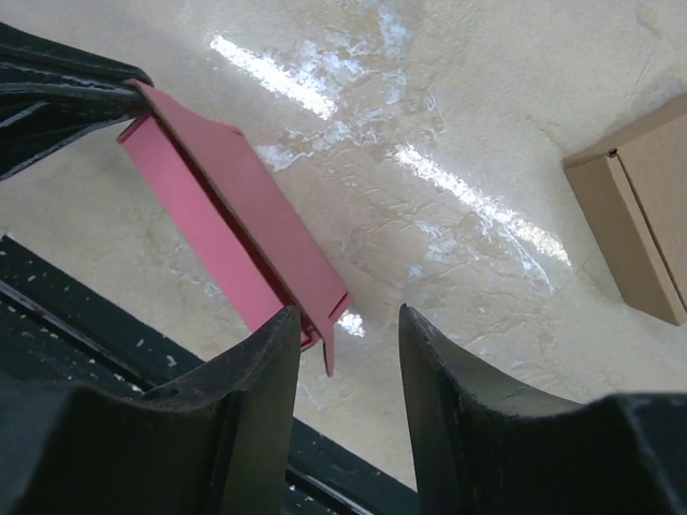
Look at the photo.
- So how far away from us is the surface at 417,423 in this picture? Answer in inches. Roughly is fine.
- Estimated at 4 in.
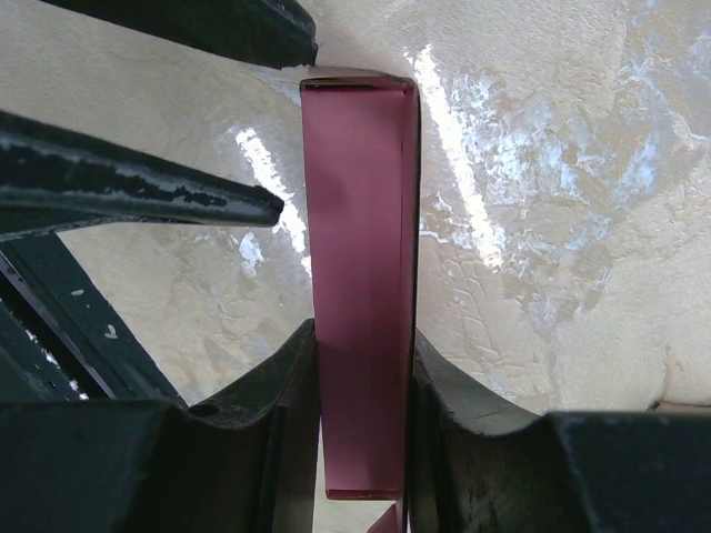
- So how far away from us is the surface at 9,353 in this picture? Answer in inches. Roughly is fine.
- Estimated at 8 in.
